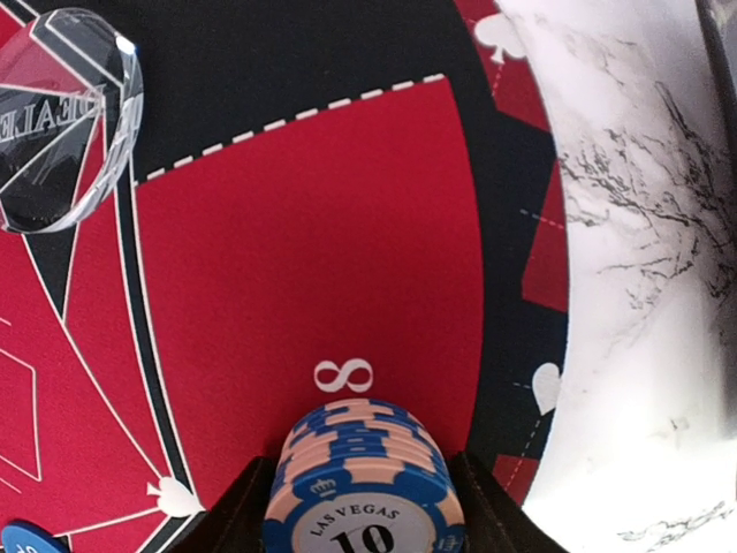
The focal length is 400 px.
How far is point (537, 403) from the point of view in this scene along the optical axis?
96 mm

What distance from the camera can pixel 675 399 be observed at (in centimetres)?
10.3

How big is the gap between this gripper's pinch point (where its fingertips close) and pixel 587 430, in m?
0.07

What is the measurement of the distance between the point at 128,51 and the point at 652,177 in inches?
5.77

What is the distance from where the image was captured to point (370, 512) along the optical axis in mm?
63

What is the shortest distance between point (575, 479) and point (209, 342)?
0.385 feet

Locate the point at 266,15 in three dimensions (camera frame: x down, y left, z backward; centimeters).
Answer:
(-6.2, 2.2, -8.0)

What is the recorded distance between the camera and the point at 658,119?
9.1 cm

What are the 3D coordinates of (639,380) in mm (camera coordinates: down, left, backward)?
(34, -88, -100)

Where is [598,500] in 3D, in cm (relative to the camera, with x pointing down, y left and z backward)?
(7.9, -8.3, -10.5)

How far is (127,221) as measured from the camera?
3.33 inches

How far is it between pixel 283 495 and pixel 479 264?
6.5 centimetres

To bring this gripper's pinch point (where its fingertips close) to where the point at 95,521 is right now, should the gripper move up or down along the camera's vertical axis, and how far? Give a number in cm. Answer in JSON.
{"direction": "down", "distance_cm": 3.1}

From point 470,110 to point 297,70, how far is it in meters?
0.04

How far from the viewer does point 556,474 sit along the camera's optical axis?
0.10 m

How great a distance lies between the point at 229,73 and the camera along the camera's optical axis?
0.268 feet

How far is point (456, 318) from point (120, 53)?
10.6cm

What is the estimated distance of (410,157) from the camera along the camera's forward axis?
3.40 inches

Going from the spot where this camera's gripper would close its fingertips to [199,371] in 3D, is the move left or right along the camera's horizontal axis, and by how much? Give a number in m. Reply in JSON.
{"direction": "left", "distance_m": 0.040}

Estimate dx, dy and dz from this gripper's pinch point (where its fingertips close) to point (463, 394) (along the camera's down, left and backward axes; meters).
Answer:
(-0.022, -0.025, 0.000)

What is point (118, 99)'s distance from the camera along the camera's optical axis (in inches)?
3.07

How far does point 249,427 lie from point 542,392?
0.08 metres
